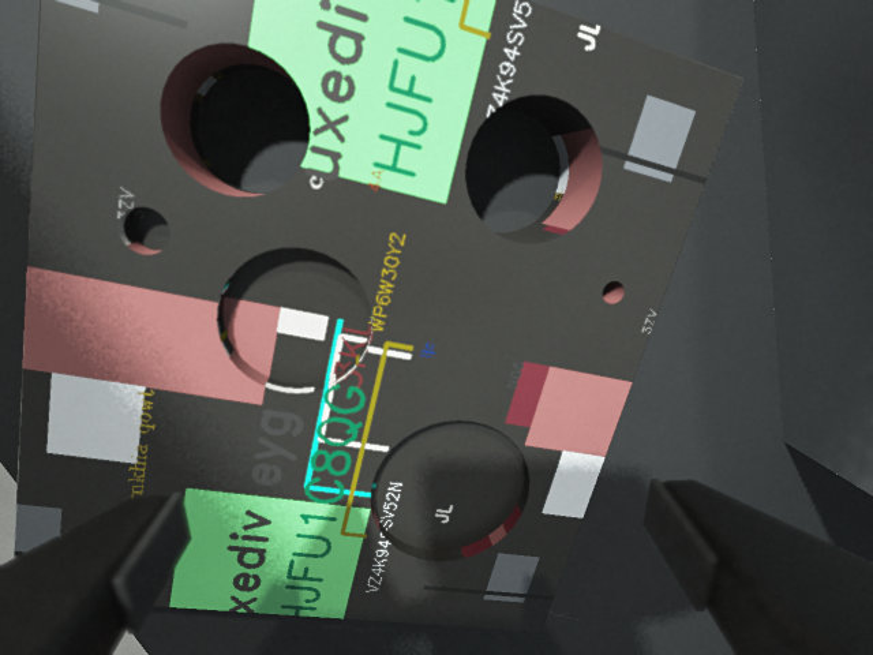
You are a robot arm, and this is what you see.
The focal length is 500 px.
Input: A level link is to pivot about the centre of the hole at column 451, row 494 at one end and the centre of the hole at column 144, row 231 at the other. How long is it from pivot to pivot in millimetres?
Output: 105
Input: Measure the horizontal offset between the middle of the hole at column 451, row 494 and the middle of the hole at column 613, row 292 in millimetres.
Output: 73
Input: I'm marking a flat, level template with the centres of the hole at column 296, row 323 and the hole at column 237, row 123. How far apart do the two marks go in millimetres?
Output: 47
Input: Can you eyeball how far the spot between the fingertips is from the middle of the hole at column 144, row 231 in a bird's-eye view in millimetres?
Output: 64
